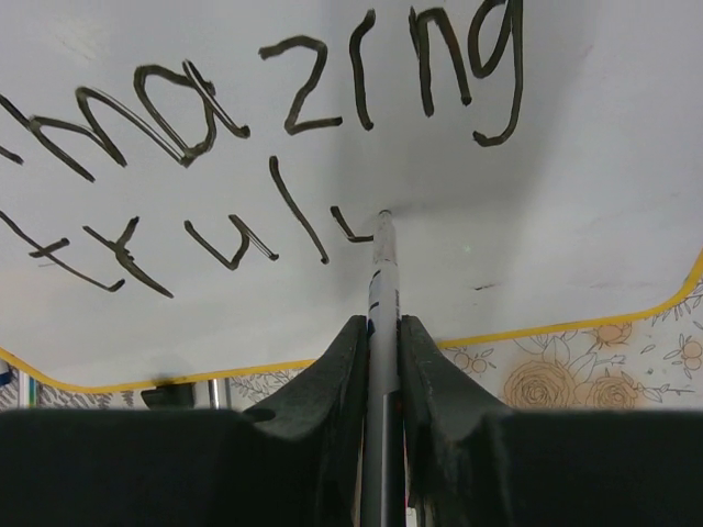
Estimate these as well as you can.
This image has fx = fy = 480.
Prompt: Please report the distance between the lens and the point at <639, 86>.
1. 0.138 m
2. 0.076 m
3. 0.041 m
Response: 1. 0.138 m

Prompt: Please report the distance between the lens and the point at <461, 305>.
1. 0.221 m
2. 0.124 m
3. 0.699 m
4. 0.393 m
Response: 1. 0.221 m

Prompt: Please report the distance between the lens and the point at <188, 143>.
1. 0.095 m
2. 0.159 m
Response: 2. 0.159 m

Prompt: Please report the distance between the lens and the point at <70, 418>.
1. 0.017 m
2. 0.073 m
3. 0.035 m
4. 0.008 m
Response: 3. 0.035 m

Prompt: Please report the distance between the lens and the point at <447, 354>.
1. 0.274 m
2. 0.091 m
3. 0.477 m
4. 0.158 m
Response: 1. 0.274 m

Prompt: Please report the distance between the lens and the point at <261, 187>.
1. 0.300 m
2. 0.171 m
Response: 2. 0.171 m

